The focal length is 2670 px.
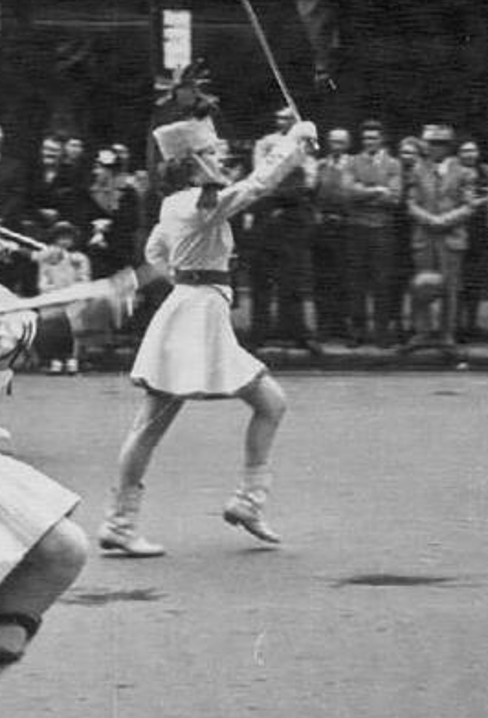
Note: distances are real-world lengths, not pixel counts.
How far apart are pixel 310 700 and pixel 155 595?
199cm

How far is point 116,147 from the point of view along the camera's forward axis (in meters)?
21.2

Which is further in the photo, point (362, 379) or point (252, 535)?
point (362, 379)

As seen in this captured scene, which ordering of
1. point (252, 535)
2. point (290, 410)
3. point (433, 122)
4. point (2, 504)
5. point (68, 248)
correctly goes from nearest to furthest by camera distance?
point (2, 504)
point (252, 535)
point (290, 410)
point (68, 248)
point (433, 122)

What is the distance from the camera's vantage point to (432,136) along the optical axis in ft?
68.0

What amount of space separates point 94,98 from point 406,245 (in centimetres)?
489

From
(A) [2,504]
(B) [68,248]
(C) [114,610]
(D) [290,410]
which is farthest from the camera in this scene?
(B) [68,248]

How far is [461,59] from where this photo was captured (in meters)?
25.3

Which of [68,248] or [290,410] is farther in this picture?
[68,248]

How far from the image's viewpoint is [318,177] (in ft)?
67.2

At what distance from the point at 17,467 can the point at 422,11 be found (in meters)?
19.4

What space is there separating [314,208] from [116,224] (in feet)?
5.03

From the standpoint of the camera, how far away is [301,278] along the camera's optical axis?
2034 centimetres

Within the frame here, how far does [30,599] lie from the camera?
20.9 feet

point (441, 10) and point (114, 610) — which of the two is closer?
point (114, 610)

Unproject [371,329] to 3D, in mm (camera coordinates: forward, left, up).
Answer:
(21007, -1004, 231)

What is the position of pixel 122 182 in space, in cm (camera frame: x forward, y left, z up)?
(2074, 95, 136)

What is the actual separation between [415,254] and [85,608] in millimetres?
11352

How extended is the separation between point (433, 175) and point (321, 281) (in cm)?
124

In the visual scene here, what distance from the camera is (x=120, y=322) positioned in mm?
5939

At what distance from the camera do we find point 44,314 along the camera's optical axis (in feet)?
20.0

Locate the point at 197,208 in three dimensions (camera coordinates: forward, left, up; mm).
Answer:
(10823, 189, 609)

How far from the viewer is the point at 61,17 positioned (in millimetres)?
24708
